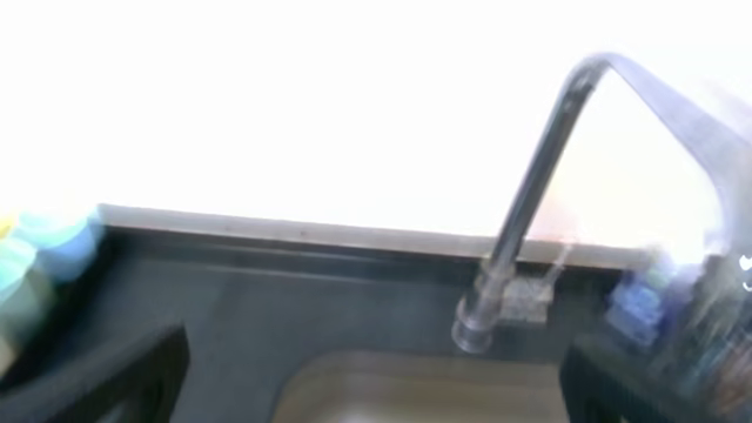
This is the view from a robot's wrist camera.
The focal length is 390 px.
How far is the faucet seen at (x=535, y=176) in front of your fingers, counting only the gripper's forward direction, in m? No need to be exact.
0.25 m forward.
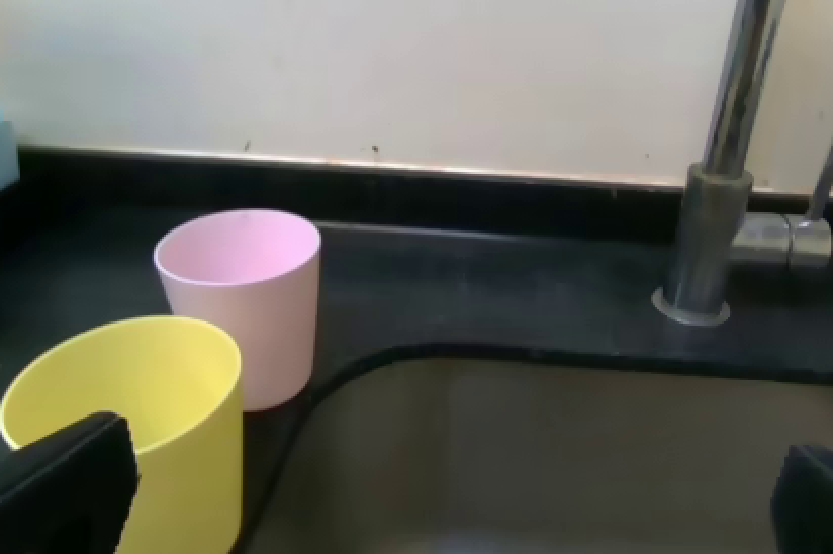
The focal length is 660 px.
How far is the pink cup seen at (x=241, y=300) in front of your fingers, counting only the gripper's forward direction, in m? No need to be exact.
0.17 m forward.
